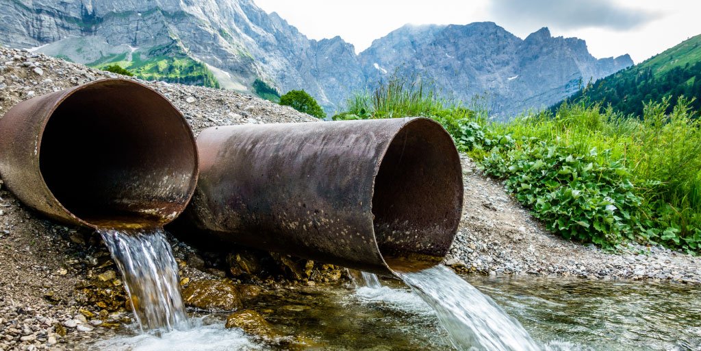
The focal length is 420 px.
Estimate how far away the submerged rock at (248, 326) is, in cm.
286.1
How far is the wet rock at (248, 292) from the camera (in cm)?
357.2
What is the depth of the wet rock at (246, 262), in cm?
386.5
